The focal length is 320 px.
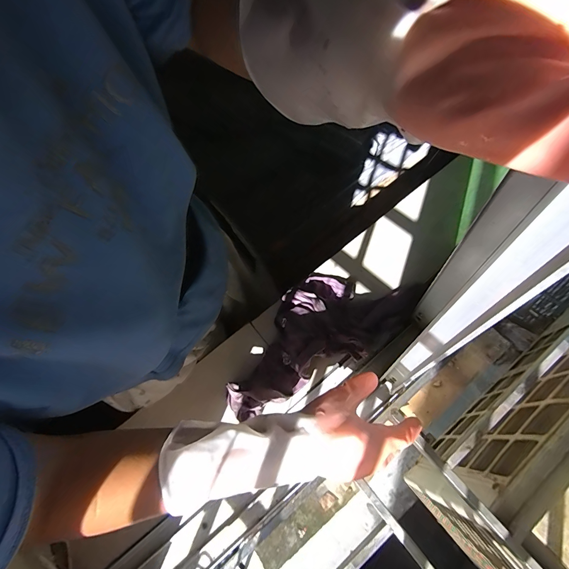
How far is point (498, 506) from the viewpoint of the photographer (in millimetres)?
411

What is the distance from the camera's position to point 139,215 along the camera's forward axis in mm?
263

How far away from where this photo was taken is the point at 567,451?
417 mm

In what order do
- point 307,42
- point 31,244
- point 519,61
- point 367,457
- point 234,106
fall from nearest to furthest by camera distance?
point 519,61
point 307,42
point 31,244
point 367,457
point 234,106

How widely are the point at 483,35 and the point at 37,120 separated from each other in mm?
210

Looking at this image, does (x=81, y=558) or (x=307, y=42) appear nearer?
(x=307, y=42)

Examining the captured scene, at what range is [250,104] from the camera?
1.13 m

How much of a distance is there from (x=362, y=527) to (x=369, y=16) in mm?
2023

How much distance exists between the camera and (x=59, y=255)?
206mm

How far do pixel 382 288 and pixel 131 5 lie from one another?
1.417 feet

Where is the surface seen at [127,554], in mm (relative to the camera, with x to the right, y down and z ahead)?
(-195, 335, 395)

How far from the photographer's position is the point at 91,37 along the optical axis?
18.6 centimetres

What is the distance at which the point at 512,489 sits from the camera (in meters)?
0.42

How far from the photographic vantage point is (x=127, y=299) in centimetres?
26.4

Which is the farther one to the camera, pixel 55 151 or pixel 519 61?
pixel 55 151

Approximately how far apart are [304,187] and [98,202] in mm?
975

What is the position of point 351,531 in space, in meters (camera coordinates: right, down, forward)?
(0.336, 1.244, 1.607)

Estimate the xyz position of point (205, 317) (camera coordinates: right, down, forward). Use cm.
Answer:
(-10.4, 4.3, 41.7)

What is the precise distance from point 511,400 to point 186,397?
45.7 cm

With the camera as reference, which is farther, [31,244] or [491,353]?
[491,353]

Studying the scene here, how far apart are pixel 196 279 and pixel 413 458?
1.77 m

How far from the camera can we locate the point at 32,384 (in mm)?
203

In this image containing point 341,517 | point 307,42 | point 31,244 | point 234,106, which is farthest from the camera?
point 341,517
